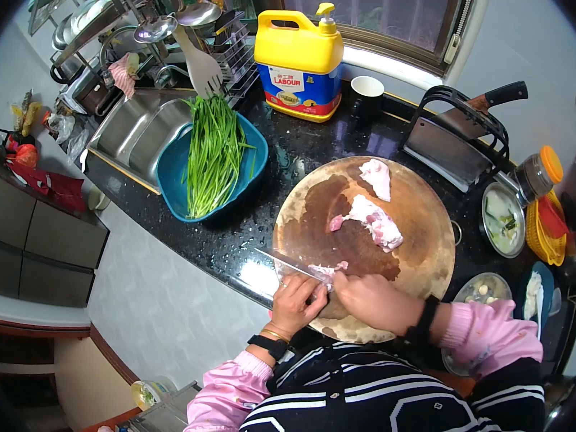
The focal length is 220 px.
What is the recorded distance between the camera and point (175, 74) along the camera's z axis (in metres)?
0.685

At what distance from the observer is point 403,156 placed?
493 mm

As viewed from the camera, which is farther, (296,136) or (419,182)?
(296,136)

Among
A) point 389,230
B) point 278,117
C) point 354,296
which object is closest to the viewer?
point 354,296

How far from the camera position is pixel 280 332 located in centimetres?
34.9

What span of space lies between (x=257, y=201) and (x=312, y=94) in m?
0.276

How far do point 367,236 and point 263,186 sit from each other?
0.258 metres

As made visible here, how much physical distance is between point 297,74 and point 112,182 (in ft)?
2.287

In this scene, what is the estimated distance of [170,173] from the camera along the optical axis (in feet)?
1.596

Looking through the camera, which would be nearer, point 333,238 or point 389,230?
point 389,230

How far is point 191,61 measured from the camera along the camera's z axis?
14.20 inches

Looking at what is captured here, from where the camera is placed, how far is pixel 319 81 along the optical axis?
401 mm

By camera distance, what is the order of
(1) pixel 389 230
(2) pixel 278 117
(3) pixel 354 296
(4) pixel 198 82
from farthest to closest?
(2) pixel 278 117, (4) pixel 198 82, (1) pixel 389 230, (3) pixel 354 296

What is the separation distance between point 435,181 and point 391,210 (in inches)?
6.87

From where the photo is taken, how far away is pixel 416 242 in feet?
1.284

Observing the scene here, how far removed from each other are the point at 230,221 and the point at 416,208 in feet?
1.341

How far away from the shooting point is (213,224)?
1.635ft

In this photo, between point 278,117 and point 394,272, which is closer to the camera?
point 394,272

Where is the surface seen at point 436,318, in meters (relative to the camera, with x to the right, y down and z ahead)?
(0.191, 0.134, 0.216)

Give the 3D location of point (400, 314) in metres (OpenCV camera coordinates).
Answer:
(0.144, 0.127, 0.239)

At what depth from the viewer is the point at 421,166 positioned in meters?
0.477

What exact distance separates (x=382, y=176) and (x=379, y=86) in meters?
0.222

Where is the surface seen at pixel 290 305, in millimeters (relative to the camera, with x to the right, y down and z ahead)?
(4, 141, 332)
